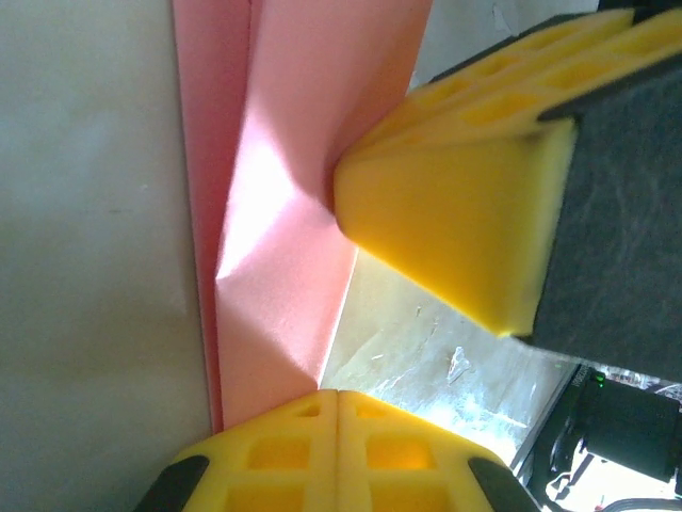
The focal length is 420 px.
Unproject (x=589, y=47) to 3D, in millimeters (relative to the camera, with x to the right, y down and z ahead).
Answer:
(43, -36, 70)

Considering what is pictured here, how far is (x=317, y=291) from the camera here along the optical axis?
0.085m

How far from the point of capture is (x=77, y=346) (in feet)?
0.180

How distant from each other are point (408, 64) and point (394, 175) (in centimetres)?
3.7

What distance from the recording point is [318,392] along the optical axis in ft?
0.295

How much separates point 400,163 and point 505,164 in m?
0.017

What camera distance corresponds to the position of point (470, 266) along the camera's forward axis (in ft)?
0.213

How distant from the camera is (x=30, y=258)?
49mm

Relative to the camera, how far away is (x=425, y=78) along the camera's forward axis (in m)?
0.105

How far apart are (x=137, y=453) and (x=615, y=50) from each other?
9.7 cm

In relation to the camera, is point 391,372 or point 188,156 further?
point 391,372

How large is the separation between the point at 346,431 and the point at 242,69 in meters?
0.061

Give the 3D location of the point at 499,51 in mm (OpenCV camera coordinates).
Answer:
(36, -46, 91)

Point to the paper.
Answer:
(287, 212)

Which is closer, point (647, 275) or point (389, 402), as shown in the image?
point (647, 275)

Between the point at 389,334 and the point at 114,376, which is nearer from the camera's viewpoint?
the point at 114,376

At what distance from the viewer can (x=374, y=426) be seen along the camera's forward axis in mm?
75

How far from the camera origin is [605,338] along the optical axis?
0.214 ft
